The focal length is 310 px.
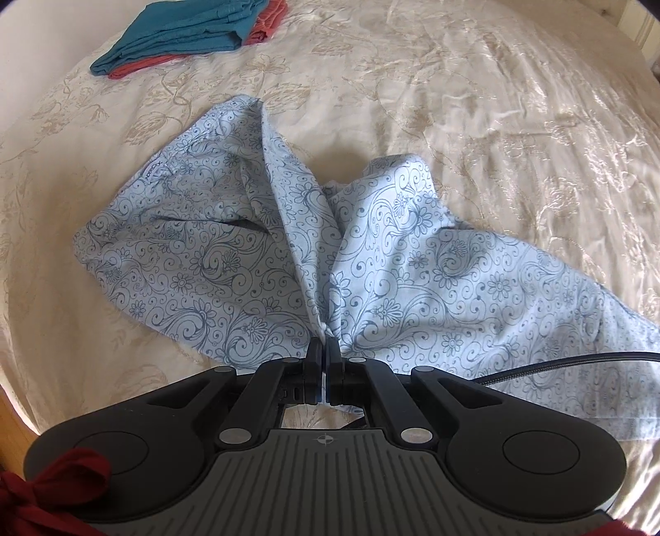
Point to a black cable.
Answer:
[569, 361]

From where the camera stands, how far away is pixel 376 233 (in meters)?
0.21

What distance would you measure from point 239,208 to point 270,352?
116 millimetres

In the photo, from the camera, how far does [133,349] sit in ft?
0.69

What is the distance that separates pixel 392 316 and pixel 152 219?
9.15 inches

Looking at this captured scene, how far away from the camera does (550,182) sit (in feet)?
0.87

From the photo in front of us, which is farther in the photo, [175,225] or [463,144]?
[463,144]

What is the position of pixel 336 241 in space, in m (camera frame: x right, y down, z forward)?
(0.008, -0.023, 0.206)

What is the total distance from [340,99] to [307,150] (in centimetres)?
8.5

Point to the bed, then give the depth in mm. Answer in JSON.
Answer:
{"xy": [474, 103], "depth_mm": 307}

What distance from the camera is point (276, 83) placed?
316 mm

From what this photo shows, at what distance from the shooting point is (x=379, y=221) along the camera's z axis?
209 millimetres

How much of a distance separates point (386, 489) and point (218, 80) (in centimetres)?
44.0

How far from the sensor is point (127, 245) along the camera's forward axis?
0.754ft

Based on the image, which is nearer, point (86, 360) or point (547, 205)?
point (86, 360)

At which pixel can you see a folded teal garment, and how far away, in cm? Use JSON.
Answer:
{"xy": [185, 32], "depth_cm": 33.5}

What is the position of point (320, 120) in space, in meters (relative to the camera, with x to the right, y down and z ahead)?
(-0.004, -0.164, 0.296)

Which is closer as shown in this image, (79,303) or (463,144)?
(79,303)

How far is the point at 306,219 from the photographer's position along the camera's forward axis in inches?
8.25

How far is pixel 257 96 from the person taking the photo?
1.014 ft
